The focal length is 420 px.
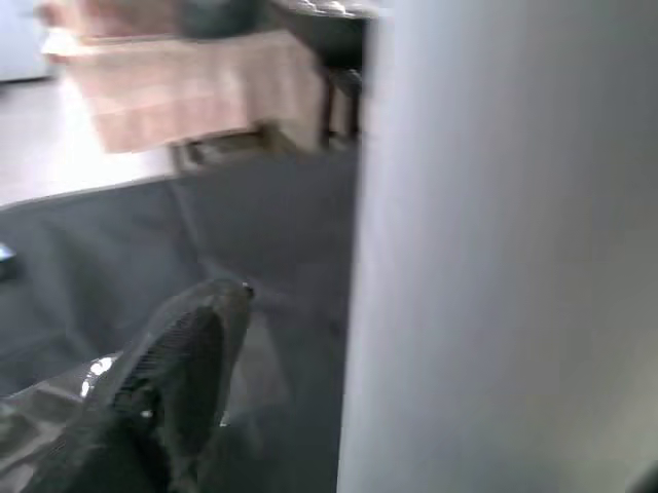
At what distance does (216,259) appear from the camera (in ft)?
0.857

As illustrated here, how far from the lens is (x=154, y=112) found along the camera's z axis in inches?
37.69

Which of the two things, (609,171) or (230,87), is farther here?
(230,87)

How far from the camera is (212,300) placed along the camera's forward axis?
81mm

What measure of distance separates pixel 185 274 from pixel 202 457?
192 mm

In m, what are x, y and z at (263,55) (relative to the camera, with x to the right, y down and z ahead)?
(-0.153, -0.423, 0.939)

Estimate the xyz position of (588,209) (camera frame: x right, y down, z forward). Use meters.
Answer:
(0.029, -0.004, 0.046)

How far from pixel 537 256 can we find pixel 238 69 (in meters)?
1.006

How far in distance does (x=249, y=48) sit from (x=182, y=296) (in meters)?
0.961

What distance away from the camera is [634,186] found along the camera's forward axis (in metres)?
0.045

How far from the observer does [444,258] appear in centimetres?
5.1

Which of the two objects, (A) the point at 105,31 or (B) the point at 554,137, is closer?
(B) the point at 554,137

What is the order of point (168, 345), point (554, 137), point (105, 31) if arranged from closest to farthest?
point (554, 137)
point (168, 345)
point (105, 31)

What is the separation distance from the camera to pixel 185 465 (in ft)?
0.227

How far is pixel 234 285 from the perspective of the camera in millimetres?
89

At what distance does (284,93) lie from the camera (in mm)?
1007

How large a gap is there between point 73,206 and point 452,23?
34.1 cm

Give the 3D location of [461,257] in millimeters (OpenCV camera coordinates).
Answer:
(16, 2, 50)

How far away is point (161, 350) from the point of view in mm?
67

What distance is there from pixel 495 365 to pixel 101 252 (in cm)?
27.7

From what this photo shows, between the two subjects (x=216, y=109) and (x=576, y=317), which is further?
(x=216, y=109)

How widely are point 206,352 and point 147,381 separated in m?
0.013

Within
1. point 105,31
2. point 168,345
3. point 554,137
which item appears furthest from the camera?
point 105,31
